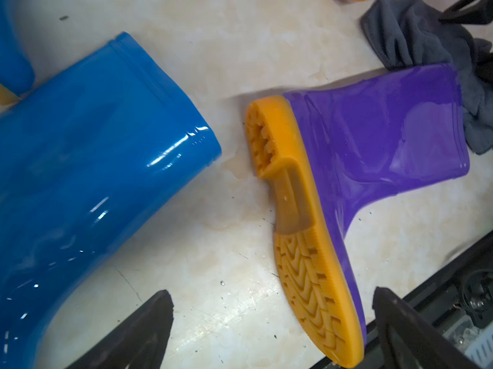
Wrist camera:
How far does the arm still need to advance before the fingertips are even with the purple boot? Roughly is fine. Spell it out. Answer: eighteen centimetres
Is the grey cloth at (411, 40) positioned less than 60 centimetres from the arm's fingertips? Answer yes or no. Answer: yes
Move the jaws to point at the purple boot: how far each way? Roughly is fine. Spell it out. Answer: right: eleven centimetres / up: two centimetres
